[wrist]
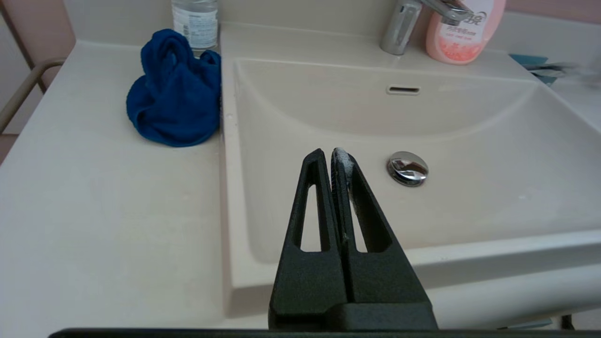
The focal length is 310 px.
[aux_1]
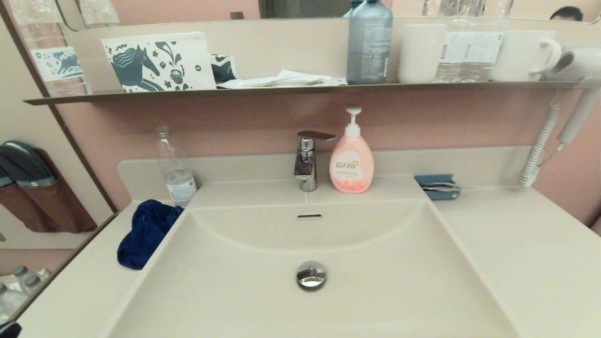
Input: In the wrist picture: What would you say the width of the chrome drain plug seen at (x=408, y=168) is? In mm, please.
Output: 68 millimeters.
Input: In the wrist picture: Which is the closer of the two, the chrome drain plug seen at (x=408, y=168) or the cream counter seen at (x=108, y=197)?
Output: The cream counter.
